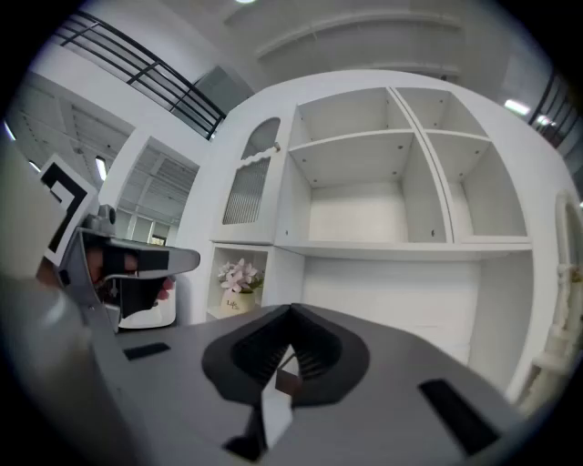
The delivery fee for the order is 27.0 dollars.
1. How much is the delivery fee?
The delivery fee is 27.0 dollars.
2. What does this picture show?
A wide-angle view from a gripper facing a white shelving cabinet with mostly empty compartments and a pot of pink flowers, inside a bright room with black railings up high.
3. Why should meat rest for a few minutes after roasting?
Resting helps the meat hold on to its juices when it is cut.
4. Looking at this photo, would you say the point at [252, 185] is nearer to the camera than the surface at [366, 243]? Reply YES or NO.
NO
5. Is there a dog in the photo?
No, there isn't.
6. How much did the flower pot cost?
I can't tell the flower pot's price from the photo.
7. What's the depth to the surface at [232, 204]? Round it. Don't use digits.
forty-seven centimetres
